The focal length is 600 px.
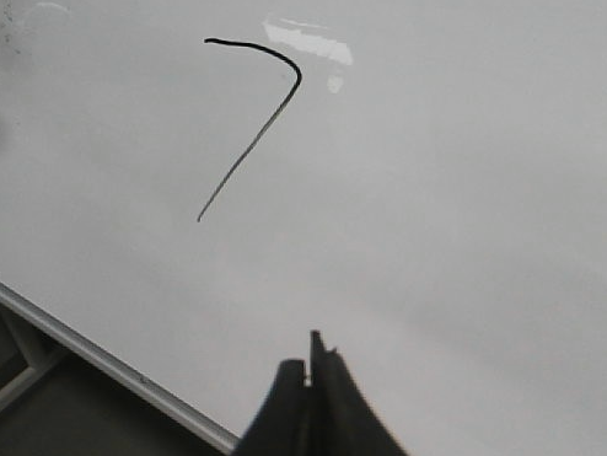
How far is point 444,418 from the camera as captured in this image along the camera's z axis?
376 millimetres

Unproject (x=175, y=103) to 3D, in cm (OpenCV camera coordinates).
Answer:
(-9.8, -9.5, 46.5)

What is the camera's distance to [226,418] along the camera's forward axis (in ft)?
1.520

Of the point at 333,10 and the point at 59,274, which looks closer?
the point at 333,10

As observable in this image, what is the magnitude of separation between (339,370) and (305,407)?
1.6cm

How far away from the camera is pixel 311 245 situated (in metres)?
0.416

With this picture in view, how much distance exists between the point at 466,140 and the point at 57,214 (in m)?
0.365

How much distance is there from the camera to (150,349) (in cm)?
49.8

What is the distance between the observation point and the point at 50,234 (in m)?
0.546

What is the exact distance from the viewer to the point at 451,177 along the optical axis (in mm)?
363

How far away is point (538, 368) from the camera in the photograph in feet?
1.133

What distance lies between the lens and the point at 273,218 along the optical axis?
0.430 metres

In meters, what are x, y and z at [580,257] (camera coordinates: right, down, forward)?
(0.150, 0.016, 0.330)

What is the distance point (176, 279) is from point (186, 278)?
0.010 m

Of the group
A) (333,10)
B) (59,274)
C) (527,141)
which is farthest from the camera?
(59,274)

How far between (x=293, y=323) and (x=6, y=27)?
0.374 m

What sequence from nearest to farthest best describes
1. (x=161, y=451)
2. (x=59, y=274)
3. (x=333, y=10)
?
(x=333, y=10) → (x=59, y=274) → (x=161, y=451)

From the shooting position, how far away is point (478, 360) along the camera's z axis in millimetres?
362

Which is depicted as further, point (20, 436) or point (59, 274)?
point (20, 436)

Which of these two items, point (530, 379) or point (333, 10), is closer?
point (530, 379)

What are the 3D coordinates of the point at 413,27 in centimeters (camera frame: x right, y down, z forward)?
(6.6, -12.1, 36.8)

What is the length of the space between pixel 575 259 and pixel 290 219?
0.183 metres

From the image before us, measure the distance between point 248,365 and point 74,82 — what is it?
0.279 meters
